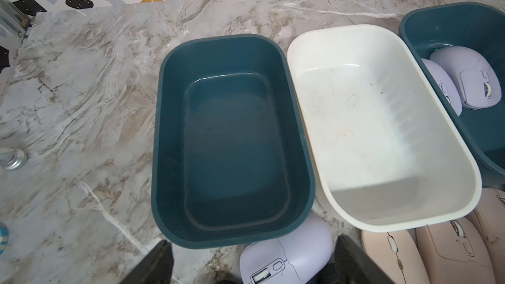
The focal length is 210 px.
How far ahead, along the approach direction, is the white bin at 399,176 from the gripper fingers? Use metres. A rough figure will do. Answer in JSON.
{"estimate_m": 0.15}
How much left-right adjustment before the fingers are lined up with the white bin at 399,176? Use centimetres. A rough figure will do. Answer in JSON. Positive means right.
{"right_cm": 20}
